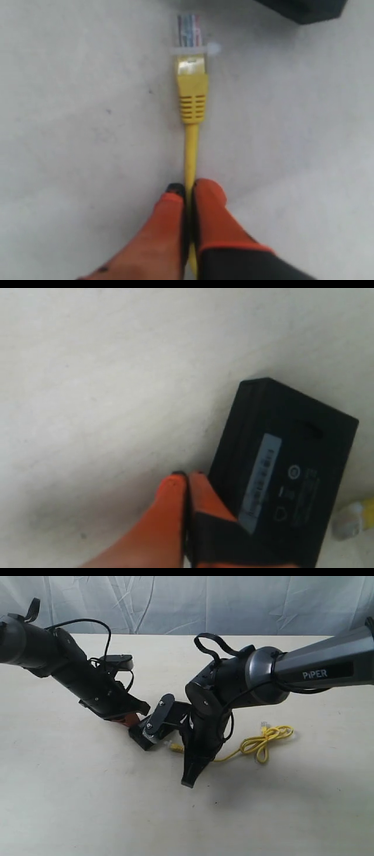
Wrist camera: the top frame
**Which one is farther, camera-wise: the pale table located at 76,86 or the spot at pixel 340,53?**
The spot at pixel 340,53

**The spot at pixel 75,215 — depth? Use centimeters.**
12.4 centimeters

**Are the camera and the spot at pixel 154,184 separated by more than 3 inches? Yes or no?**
Yes

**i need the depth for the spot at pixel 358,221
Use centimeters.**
15.6 centimeters

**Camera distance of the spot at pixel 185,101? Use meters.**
0.108 meters

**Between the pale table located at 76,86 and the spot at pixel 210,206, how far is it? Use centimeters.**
6.8 centimeters

